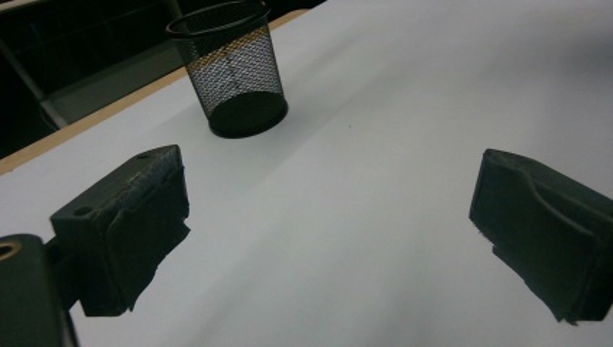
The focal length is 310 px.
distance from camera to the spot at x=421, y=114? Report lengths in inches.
11.0 inches
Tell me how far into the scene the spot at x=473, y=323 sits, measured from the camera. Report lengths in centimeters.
14.1 centimeters
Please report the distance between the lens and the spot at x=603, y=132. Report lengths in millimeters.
224 millimeters
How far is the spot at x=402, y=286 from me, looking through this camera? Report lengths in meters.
0.159 meters
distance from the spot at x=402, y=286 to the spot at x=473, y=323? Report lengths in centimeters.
3.4 centimeters
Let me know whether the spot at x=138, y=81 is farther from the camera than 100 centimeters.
yep
